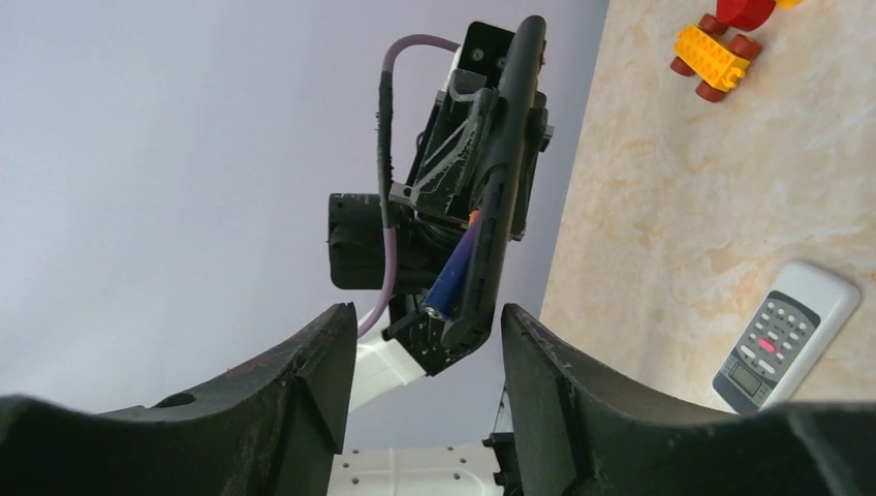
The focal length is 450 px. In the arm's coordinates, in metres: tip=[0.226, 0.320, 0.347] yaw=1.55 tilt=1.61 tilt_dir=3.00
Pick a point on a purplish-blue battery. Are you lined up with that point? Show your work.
Purplish-blue battery: pixel (451, 277)
Where the gripper would land if lowered vertically: (427, 312)
Offset right in the picture ~ 0.013 m
Offset up in the picture ~ 0.005 m
Picture right, in the arm's axes = (cos(yaw), sin(yaw)) = (cos(1.55), sin(1.55)) = (0.021, 1.000)
Picture up, in the arm's axes = (-sin(yaw), cos(yaw)) = (-1.000, 0.021)
Move = offset right * picture right + offset up * picture up = 0.013 * (0.021, 1.000) + 0.005 * (-1.000, 0.021) = (-0.005, 0.013) m
Target = tip + move = (0.226, 0.320) + (-0.005, 0.013) = (0.221, 0.333) m
Distance to move = sqrt((-0.005)**2 + 0.013**2) = 0.014 m
Lined up (within 0.02 m)? 0.014 < 0.02, so yes
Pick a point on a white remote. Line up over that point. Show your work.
White remote: pixel (784, 331)
Where the gripper would land if lowered vertically: (427, 312)
Offset right in the picture ~ -0.063 m, ignoring height (the point only appears right of the landing spot because of the viewpoint)
Offset up in the picture ~ 0.113 m, ignoring height (the point only appears below the landing spot because of the viewpoint)
Picture right, in the arm's axes = (cos(yaw), sin(yaw)) = (cos(1.55), sin(1.55)) = (0.021, 1.000)
Picture up, in the arm's axes = (-sin(yaw), cos(yaw)) = (-1.000, 0.021)
Move = offset right * picture right + offset up * picture up = -0.063 * (0.021, 1.000) + 0.113 * (-1.000, 0.021) = (-0.114, -0.061) m
Target = tip + move = (0.226, 0.320) + (-0.114, -0.061) = (0.112, 0.259) m
Distance to move = sqrt((-0.114)**2 + (-0.061)**2) = 0.129 m
Lined up before the move (within 0.02 m)? 0.129 >= 0.02, so no
